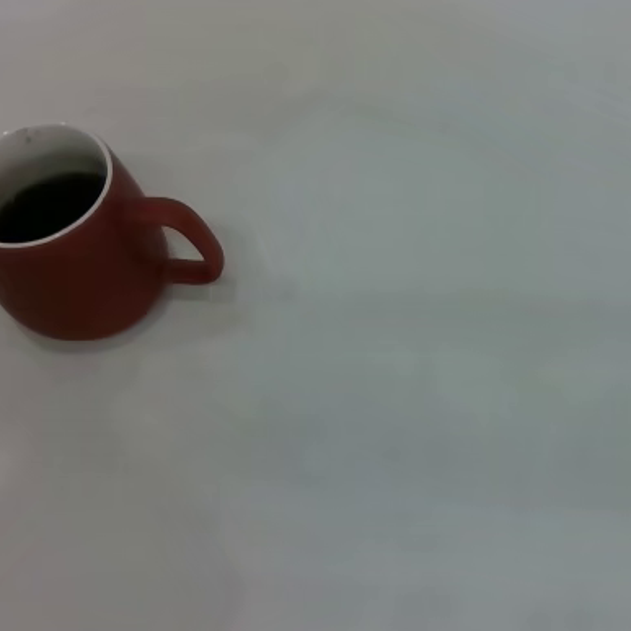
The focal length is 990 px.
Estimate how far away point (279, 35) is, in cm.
69.7
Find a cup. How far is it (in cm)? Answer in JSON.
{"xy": [59, 253], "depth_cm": 50.4}
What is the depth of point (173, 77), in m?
0.68
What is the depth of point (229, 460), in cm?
53.4
